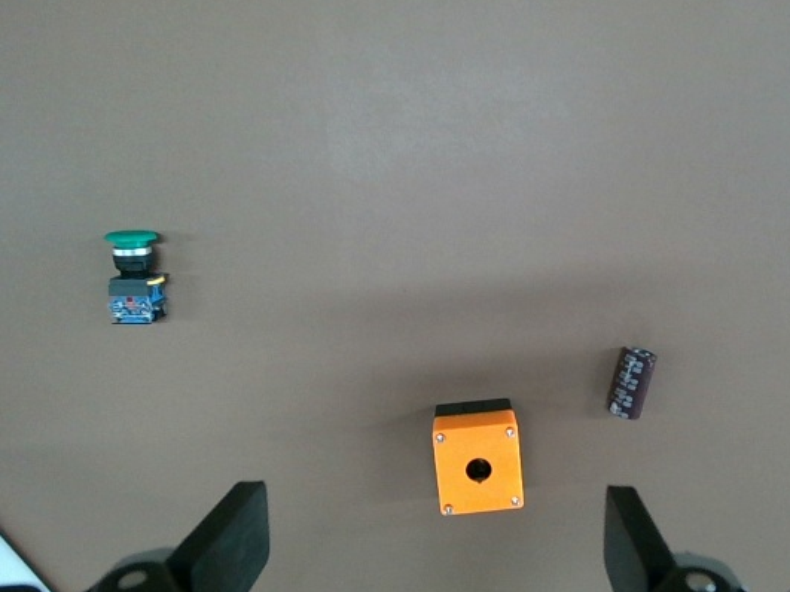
Query: Give the two-axis move, ignoring depth, that centers the gripper on the green-capped button located at <136, 277>.
Result: 278 millimeters to the left and 34 millimeters up, roughly.
Query: What is the lateral distance, with direction, from the gripper tips to the dark cylinder located at <631, 381>?
Result: My estimate is 152 millimeters to the right.
Query: How much further along its pointing direction must the tool tip go to reach the level of the green-capped button located at <136, 277>?
Result: 330 millimeters from the fingertips.
Query: What's the remaining forward stroke to the dark cylinder located at <631, 381>?
Result: About 351 millimeters, forward only.
